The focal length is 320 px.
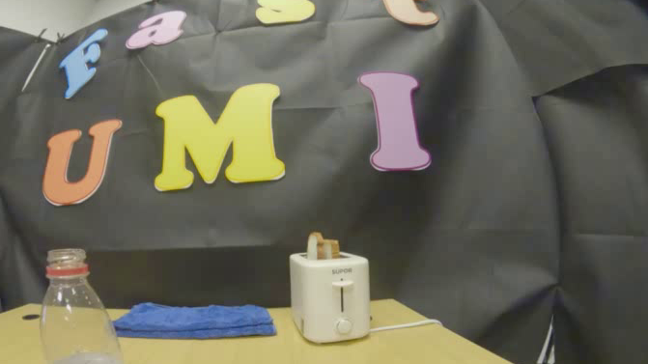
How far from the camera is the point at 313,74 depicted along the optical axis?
83.8 centimetres

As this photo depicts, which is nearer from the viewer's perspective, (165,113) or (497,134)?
(497,134)

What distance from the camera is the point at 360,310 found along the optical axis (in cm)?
48.6

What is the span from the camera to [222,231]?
2.366 ft

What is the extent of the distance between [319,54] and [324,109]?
23.2cm

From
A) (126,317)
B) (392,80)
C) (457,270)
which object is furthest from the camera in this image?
(392,80)

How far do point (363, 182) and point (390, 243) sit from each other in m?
0.176

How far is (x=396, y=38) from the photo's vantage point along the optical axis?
2.822 ft

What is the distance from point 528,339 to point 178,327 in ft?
2.828

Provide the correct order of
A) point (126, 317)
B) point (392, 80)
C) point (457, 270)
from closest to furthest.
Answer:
point (126, 317) < point (457, 270) < point (392, 80)

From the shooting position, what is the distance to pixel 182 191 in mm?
752

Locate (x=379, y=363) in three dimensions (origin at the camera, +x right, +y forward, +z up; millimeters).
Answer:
(90, 380, -295)

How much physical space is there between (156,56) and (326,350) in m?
1.124

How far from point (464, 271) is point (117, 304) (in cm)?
94.9

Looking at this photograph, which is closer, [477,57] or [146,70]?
[477,57]

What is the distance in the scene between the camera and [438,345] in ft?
1.415

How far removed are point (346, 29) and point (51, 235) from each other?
1.207m

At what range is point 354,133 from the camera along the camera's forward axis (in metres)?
0.756

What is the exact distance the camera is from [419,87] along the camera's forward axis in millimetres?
771

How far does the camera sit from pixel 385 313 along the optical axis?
0.628 metres

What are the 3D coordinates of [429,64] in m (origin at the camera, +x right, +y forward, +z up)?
(0.300, 0.796, 0.396)

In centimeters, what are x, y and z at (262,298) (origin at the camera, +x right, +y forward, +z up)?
(-15.1, 70.5, -32.4)

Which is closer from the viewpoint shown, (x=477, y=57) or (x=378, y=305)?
(x=378, y=305)
